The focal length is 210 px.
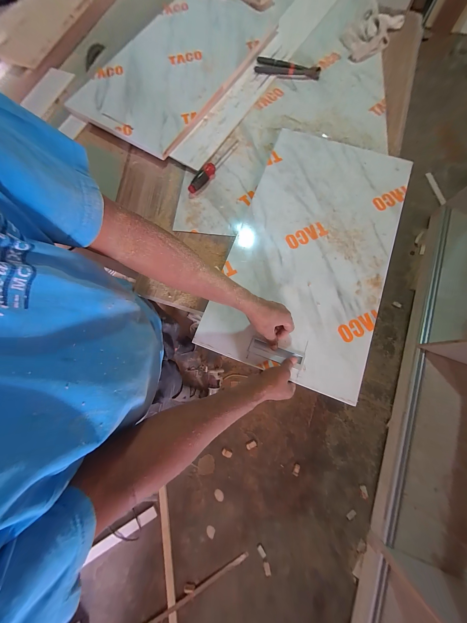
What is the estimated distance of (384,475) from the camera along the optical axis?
1.194 metres

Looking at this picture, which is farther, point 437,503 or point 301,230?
point 437,503

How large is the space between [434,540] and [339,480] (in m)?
0.441

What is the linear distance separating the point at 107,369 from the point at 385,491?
1.610m

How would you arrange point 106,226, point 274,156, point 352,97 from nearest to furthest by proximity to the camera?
point 106,226 < point 274,156 < point 352,97

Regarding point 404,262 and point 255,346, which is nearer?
point 255,346

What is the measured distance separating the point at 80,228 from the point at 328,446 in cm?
151.7

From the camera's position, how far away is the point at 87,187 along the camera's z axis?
23.3 cm

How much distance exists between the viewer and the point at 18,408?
0.158 meters

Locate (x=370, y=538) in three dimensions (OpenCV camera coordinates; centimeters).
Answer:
(70.5, 116.5, 110.0)

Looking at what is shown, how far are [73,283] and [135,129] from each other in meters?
0.754

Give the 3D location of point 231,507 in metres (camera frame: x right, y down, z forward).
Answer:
(-0.012, 1.073, 1.173)

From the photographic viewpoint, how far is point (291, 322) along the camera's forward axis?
458 mm

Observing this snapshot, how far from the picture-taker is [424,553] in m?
1.038

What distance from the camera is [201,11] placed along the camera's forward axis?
0.832m

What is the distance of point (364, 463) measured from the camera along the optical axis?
1.247 m

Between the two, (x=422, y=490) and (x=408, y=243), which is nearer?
(x=422, y=490)

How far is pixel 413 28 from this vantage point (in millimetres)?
865

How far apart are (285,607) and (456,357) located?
1564 millimetres

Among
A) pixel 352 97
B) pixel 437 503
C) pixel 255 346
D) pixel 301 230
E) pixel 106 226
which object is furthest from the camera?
pixel 437 503

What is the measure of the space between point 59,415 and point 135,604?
174.3 cm

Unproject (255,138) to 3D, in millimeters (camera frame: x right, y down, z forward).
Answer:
(72, -565, 701)

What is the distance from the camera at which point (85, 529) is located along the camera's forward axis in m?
0.199
